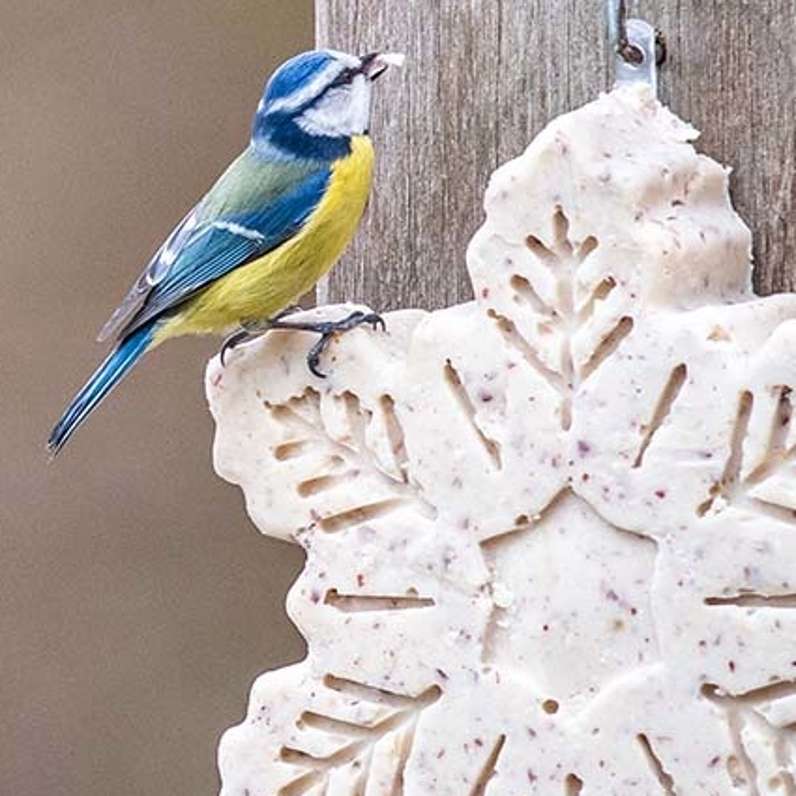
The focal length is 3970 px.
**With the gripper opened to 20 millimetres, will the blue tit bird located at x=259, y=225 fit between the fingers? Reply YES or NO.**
NO

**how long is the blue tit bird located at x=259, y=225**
around 113 millimetres

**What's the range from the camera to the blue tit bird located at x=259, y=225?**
around 858 millimetres

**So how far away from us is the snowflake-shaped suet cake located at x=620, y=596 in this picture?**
around 775 millimetres

